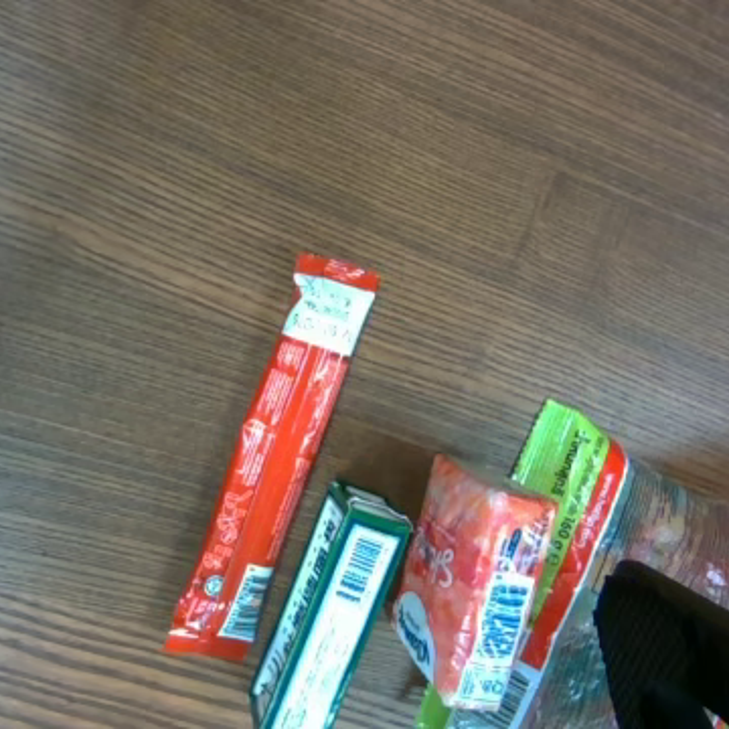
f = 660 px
Moving forward 7.6 inches along where it's aimed, does the hand stay short of the red stick packet at (282, 432)?

no

How far ahead along the tool axis is the green packet at (353, 553) from the TCP (inches)? Tell me briefly.

About 4.0 inches along the axis.

Is the green packet at (353, 553) positioned to the left or right of the gripper in this frame? Tell me briefly.

Right, I think.

